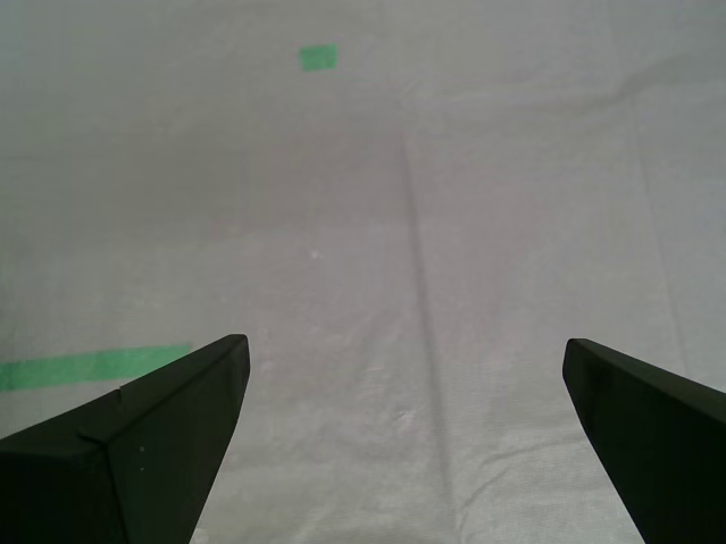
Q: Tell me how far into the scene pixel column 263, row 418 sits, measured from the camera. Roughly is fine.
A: approx. 286 millimetres
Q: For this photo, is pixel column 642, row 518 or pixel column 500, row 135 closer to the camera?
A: pixel column 642, row 518
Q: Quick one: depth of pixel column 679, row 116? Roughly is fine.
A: approx. 320 millimetres
